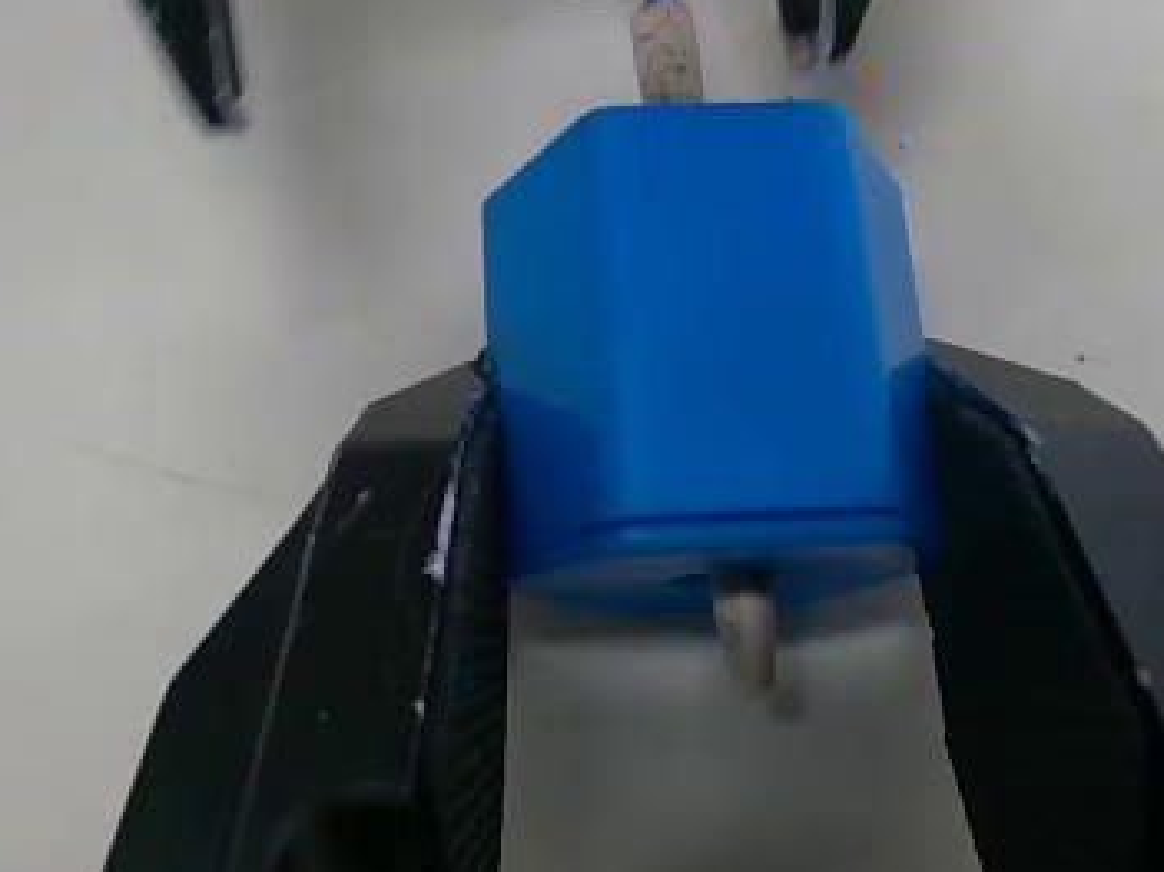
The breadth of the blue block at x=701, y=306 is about one inch.
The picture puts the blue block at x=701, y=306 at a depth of three inches.
